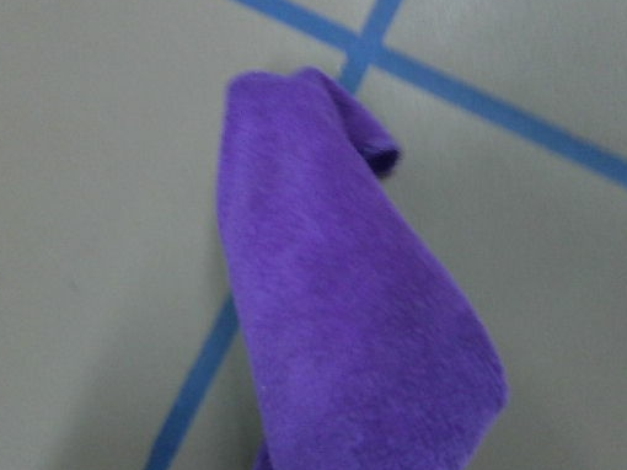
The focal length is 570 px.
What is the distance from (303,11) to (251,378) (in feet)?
0.458

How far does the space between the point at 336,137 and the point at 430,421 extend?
0.094 meters

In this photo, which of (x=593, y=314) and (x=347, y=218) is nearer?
(x=347, y=218)

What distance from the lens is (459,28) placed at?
8.43 inches

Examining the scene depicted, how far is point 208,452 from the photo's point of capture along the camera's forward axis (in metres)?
0.212

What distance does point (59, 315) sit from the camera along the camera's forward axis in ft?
0.696

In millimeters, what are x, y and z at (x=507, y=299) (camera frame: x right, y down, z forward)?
(72, 24, 211)

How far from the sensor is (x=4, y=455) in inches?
8.34

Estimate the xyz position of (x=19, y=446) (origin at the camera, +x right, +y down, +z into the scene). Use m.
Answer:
(-0.113, 0.081, 0.212)

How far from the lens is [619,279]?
0.697ft

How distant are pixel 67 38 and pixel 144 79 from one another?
0.034 m

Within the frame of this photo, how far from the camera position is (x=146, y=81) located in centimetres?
21.4

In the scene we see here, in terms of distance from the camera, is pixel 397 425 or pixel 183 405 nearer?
pixel 397 425

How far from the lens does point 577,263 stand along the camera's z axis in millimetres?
212

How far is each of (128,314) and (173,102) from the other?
0.082m

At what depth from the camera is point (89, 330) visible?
212 mm

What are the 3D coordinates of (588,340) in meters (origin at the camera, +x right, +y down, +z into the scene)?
(0.101, 0.039, 0.212)

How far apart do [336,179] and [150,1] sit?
4.10 inches

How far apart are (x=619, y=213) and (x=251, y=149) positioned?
13.7 centimetres

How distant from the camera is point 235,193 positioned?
186 mm

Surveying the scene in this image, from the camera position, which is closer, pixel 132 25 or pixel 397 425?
pixel 397 425
